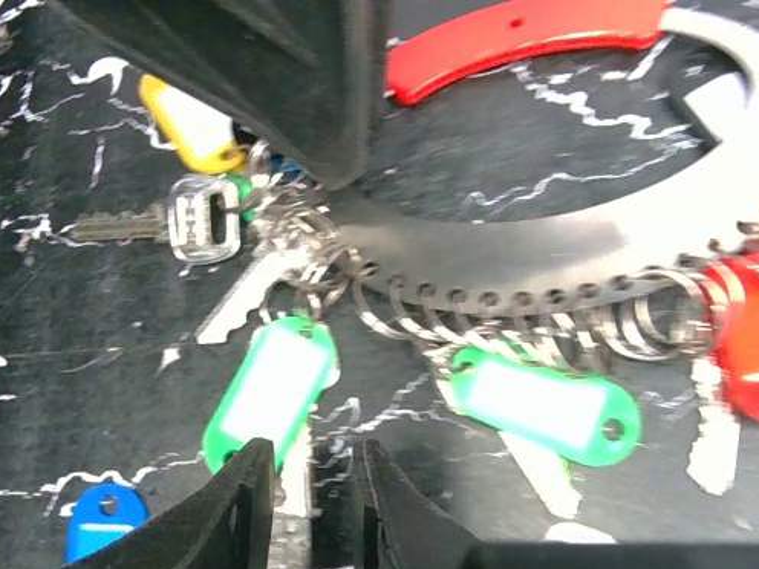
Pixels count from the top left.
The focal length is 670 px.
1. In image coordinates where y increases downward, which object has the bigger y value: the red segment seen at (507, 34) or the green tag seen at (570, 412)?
the green tag
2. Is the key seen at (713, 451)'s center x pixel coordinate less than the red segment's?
no
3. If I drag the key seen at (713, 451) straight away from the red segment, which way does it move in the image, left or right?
right
